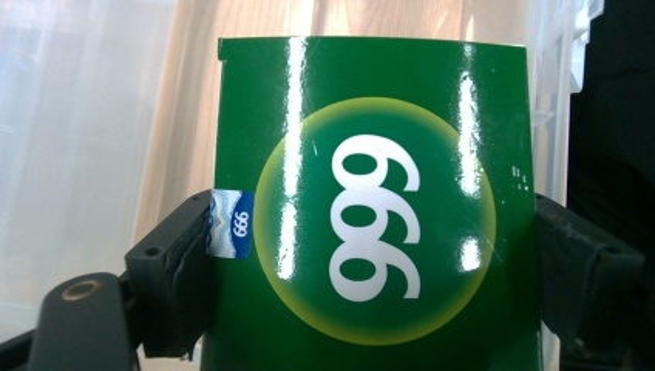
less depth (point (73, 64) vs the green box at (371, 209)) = The green box at (371, 209)
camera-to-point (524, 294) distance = 7 centimeters
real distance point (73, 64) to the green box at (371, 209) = 25 centimeters
